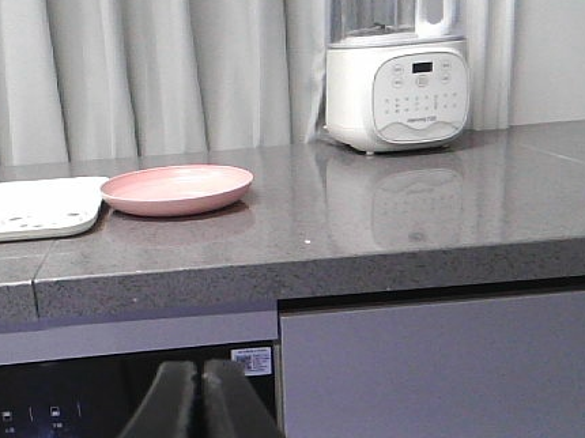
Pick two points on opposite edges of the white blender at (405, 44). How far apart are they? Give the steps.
Actual size ≈ 20.6 cm
Edges: (329, 44), (465, 44)
Size in pixels = 465 - 329 = 136 px
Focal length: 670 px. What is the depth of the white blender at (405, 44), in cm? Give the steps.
Distance from the camera = focal length · actual size / size in pixels = 670 · 20.6 / 136 = 101.5 cm
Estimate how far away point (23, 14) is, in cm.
114.4
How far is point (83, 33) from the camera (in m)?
1.176
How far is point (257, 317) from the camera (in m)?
0.654
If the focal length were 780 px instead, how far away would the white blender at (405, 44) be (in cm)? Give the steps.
Distance from the camera = focal length · actual size / size in pixels = 780 · 20.6 / 136 = 118.1 cm
